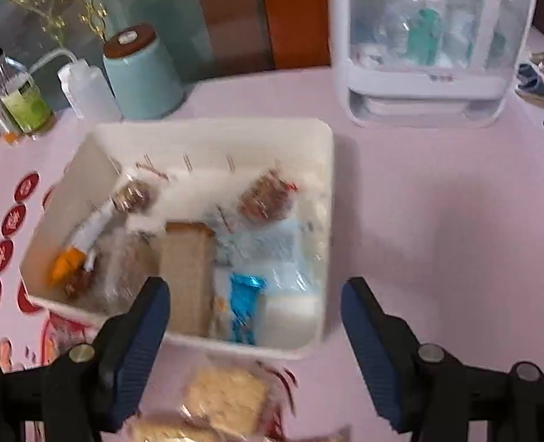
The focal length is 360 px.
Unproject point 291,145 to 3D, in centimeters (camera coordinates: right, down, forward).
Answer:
(2.3, -8.7, 40.3)

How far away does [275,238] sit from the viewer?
354 millimetres

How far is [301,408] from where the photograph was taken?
300 mm

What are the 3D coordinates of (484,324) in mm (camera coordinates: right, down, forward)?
(225, 114, 315)

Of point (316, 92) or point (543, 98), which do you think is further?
point (543, 98)

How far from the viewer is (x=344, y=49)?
1.234ft

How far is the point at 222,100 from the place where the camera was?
0.545 m

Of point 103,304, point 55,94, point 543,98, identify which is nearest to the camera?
point 103,304

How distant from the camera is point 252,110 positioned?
0.524 metres

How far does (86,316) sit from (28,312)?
187mm

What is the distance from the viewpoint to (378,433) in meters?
0.278

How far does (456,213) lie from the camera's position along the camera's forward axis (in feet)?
1.278

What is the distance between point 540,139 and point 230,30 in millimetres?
558

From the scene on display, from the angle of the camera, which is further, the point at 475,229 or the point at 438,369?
the point at 475,229

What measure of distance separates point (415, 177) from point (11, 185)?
655mm

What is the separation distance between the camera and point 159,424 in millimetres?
276

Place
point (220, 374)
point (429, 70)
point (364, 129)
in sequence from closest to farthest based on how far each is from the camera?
point (220, 374) < point (429, 70) < point (364, 129)

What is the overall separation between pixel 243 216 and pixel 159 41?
313 mm

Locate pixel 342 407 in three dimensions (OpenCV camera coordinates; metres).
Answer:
(0.067, 0.176, 0.296)

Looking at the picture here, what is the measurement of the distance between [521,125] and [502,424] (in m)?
0.556

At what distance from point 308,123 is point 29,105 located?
0.511 meters

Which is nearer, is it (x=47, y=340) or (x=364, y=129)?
(x=47, y=340)

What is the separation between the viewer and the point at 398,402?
71 mm
